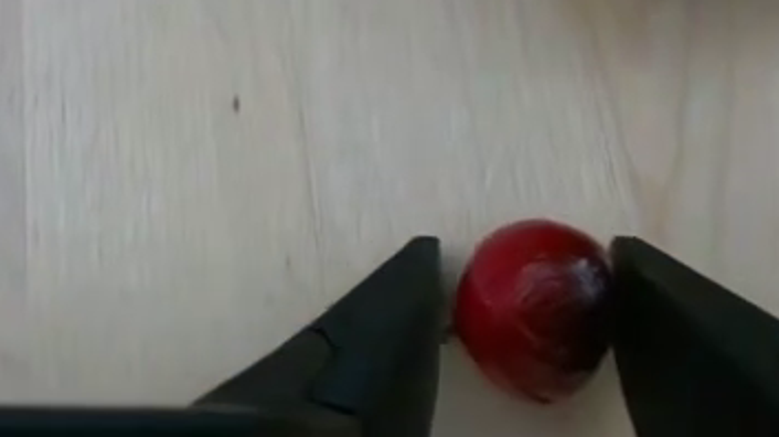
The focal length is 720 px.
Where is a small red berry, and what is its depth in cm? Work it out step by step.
Location: (535, 285)
Edges: (510, 386), (564, 225)
Apparent size = sqrt((564 - 510)^2 + (386 - 225)^2) = 170 px
True size ≈ 2.4 cm
Distance = focal length * true size / apparent size = 720 * 2.4 / 170 = 10.2 cm
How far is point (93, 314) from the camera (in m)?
0.117
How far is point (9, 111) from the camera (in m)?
0.126
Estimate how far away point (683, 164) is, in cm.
12.3
